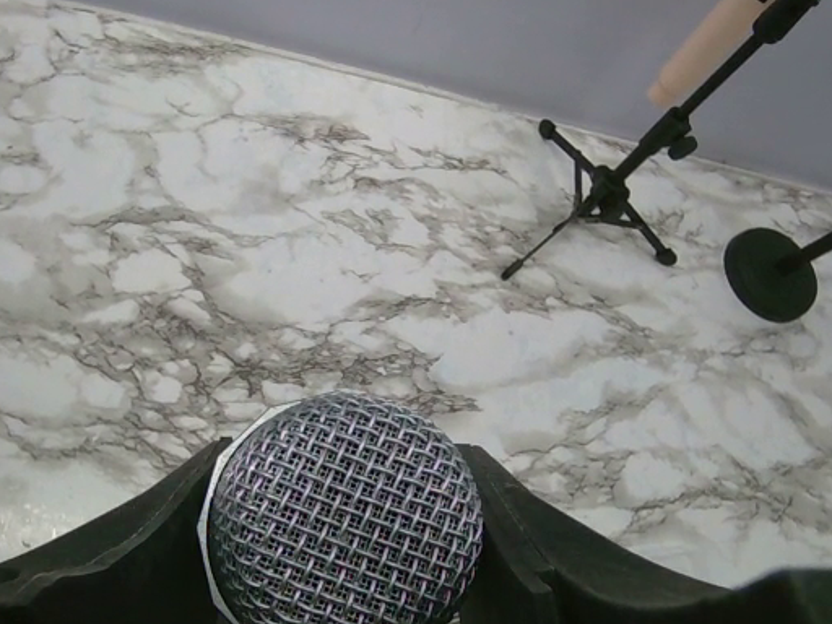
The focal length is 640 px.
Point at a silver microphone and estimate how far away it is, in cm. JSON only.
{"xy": [342, 525], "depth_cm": 10.6}
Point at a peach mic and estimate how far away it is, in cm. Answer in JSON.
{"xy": [723, 30], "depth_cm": 49.7}
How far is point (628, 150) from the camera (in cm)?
69.9
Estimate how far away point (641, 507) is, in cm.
56.0
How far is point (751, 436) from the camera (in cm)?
61.7
